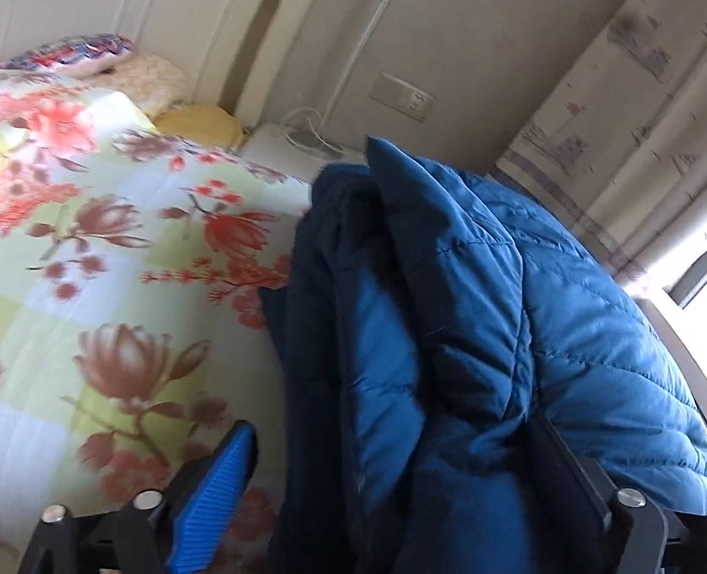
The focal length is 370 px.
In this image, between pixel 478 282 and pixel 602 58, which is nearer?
pixel 478 282

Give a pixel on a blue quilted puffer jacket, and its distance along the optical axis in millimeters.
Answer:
(447, 362), 102 millimeters

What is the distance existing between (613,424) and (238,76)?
1.031 m

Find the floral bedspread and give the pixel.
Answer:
[56,242]

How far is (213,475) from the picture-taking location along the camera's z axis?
0.078 meters

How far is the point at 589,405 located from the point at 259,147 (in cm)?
83.4

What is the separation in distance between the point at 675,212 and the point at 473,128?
70.0 centimetres

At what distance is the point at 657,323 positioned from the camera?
45.9 cm

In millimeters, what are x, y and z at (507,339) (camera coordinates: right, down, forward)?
(46, 15, 103)

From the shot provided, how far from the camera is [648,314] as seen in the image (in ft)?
1.570

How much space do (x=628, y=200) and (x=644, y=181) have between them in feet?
0.164

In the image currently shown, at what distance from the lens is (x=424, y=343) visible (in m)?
0.109

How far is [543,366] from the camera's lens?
104 mm

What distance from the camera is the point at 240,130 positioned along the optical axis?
0.828 meters

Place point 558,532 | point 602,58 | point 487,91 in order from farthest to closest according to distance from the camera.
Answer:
1. point 487,91
2. point 602,58
3. point 558,532

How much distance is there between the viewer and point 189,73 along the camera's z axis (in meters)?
0.800

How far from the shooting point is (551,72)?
853mm

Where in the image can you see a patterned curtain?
[689, 108]

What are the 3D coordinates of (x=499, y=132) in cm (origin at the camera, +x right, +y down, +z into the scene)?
(42.7, -47.8, 99.7)

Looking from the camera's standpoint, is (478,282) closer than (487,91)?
Yes
